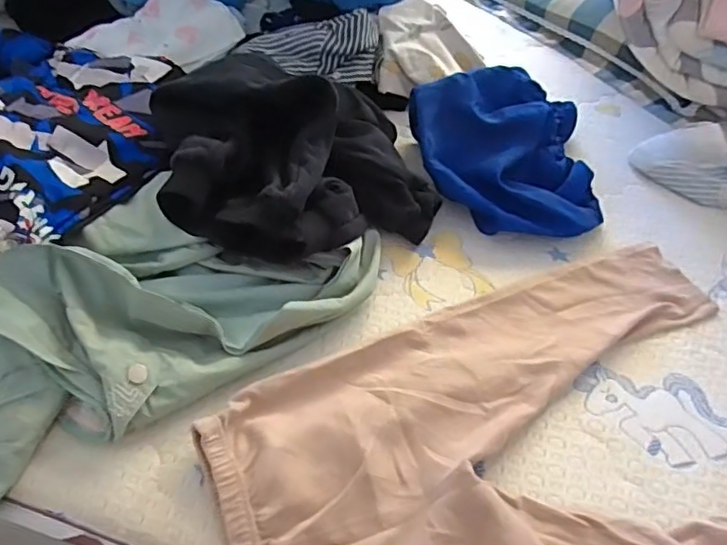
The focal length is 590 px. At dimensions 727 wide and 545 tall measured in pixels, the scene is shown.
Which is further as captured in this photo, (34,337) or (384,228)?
(384,228)

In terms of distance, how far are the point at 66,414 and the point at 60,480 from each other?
0.06 metres

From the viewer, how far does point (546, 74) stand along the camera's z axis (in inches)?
37.79

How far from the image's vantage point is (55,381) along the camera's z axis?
1.617ft

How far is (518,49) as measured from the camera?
3.293 feet

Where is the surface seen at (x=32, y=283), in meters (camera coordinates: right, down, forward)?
(-0.312, 0.010, 0.539)

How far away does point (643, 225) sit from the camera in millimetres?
729

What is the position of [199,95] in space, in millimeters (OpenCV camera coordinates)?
(-184, -199, 647)

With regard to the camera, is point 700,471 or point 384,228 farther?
point 384,228

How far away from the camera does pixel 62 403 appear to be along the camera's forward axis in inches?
19.49

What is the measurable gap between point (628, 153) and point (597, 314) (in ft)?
1.06

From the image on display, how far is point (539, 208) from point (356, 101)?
27.1 centimetres

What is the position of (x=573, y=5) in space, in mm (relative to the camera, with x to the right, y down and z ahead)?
(356, -457, 1028)

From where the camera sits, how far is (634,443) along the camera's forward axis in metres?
0.53

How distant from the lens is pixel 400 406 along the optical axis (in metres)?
0.52

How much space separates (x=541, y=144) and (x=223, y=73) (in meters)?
0.38

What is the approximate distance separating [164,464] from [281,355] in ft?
0.45

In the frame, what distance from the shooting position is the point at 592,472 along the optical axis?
0.51 metres

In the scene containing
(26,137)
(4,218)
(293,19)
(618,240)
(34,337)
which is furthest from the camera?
(293,19)

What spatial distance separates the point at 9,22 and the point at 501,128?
0.93 metres

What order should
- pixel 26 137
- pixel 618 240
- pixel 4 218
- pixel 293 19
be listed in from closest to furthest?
pixel 4 218, pixel 26 137, pixel 618 240, pixel 293 19

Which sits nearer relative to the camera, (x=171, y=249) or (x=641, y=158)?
(x=171, y=249)

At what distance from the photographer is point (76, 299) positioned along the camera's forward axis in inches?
20.37
